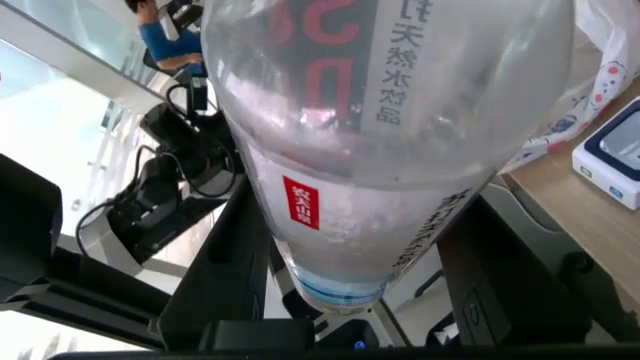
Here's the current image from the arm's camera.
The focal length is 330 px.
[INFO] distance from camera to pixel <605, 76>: 465 millimetres
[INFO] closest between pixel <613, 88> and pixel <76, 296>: Pixel <76, 296>
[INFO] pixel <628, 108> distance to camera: 451 millimetres
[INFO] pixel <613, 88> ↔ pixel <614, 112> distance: 39 millimetres
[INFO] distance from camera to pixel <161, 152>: 467 millimetres
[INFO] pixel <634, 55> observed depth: 448 millimetres
